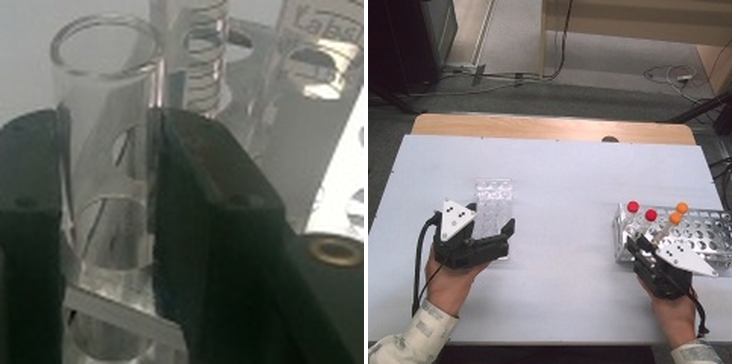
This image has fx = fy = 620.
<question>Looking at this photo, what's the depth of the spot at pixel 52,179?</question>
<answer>8.1 cm.</answer>
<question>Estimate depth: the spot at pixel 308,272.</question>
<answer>7.3 cm.</answer>
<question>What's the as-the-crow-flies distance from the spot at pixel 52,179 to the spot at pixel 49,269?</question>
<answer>1.3 cm.</answer>
